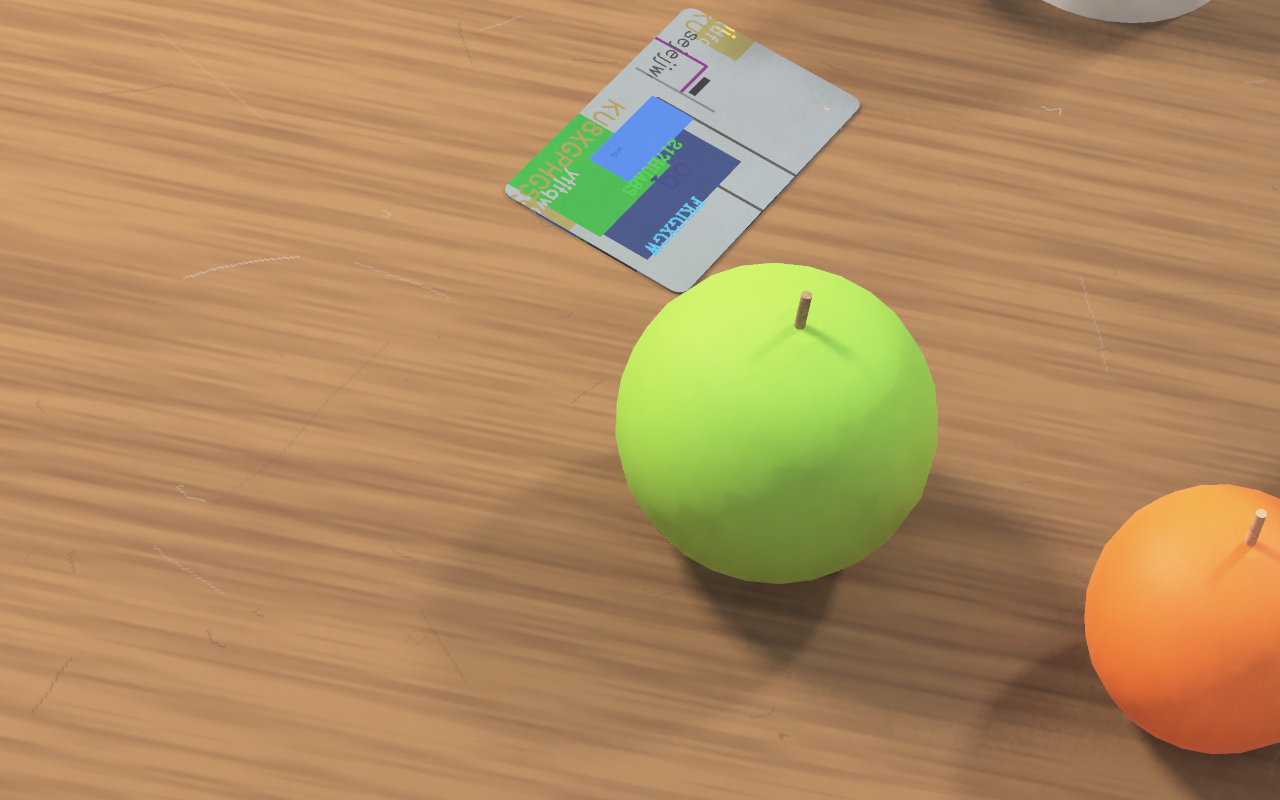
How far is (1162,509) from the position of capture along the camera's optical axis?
0.885m

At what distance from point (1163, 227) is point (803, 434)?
17.5cm

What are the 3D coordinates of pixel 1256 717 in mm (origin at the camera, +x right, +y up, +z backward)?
(134, -69, -872)

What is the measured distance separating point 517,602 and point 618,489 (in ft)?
0.138

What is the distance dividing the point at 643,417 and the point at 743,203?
0.124 m

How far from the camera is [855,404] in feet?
2.873

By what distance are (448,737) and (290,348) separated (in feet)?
0.382

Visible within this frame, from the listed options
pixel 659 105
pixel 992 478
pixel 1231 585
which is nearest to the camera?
pixel 1231 585

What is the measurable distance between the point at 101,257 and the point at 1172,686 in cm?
27.7

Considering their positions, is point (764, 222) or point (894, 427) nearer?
point (894, 427)

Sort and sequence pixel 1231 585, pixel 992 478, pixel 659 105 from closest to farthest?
pixel 1231 585, pixel 992 478, pixel 659 105

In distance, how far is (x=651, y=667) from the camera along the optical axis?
0.900 metres

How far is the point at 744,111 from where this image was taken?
40.00 inches

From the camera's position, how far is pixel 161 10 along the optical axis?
3.329ft

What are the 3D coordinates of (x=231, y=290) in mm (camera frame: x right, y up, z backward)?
(-97, 26, -957)

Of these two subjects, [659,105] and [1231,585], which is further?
[659,105]

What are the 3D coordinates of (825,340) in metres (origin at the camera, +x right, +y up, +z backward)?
(0.041, 0.013, -0.880)

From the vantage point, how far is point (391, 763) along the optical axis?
0.875m

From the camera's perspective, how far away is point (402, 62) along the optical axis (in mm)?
1013

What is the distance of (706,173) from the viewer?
1000mm

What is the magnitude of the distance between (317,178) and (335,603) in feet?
0.428

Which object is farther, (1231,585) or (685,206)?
(685,206)

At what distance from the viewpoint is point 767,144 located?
1010 mm
